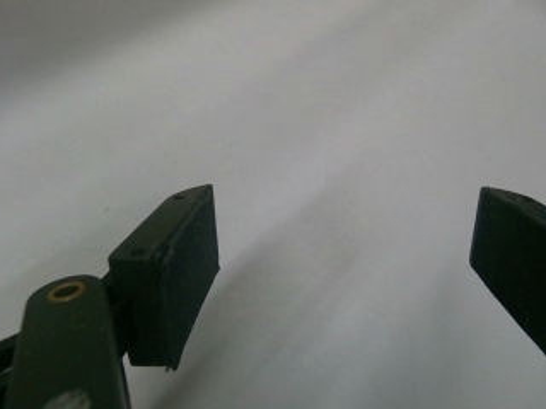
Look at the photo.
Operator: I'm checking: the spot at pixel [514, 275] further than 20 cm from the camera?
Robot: No
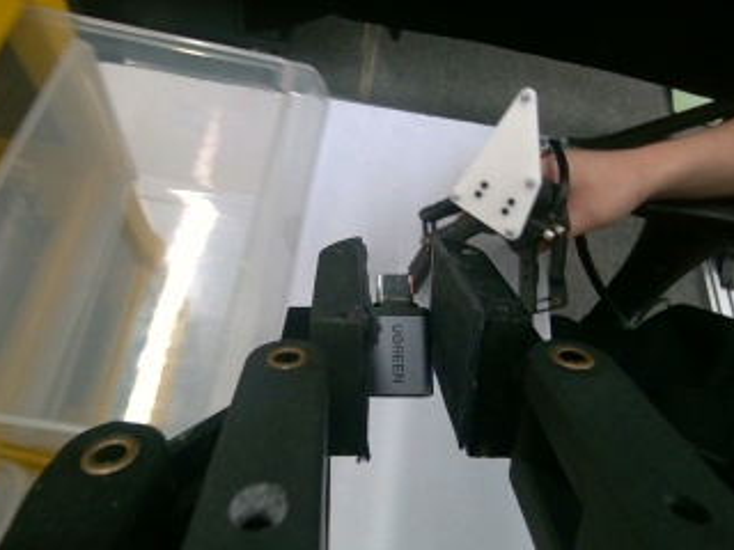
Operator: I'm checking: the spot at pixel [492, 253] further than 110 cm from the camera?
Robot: No
